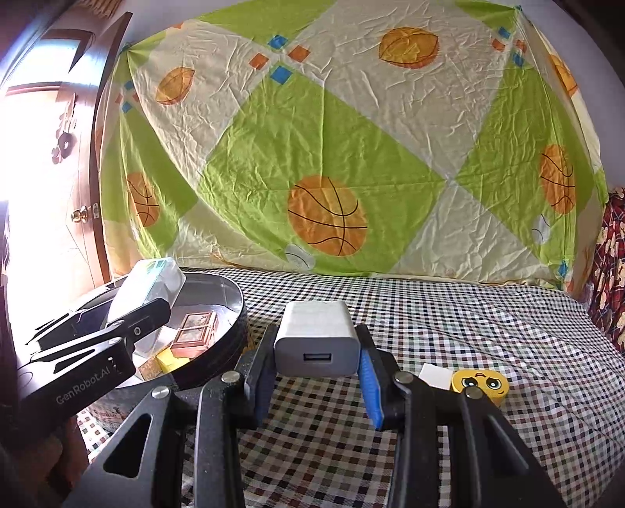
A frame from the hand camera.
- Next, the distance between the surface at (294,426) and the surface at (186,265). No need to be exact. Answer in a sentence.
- The distance separating the surface at (294,426) and the surface at (186,265) is roughly 21 inches.
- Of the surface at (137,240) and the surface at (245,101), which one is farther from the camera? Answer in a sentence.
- Of the surface at (245,101) and the surface at (137,240), the one with the larger depth is the surface at (137,240).
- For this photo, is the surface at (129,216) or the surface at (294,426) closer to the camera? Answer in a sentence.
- Comparing how far the surface at (129,216) and the surface at (294,426) are from the camera, the nearer is the surface at (294,426).
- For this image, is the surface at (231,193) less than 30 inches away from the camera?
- yes
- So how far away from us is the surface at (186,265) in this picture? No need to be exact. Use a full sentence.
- The distance between the camera and the surface at (186,265) comes out to 22 inches.
